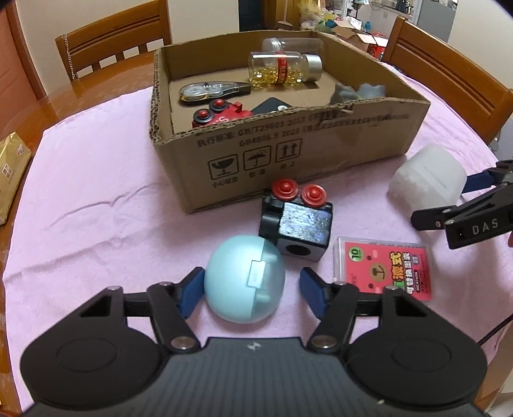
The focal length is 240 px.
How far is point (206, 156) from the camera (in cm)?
14.5
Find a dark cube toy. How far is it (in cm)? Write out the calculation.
Location: (298, 227)
Edges: (262, 211), (331, 226)
Size in the image = √((331 − 262)² + (226 − 211)²) = 71 px
Real size ≈ 4.8 cm
Distance from the camera = focal length × real size ÷ size in the image = 240 × 4.8 ÷ 71 = 16.2 cm
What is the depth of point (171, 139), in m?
0.13
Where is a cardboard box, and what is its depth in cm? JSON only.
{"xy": [212, 167], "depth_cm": 15.5}
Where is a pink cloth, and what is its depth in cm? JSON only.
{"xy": [100, 219], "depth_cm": 18.6}
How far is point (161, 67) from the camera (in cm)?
22.6
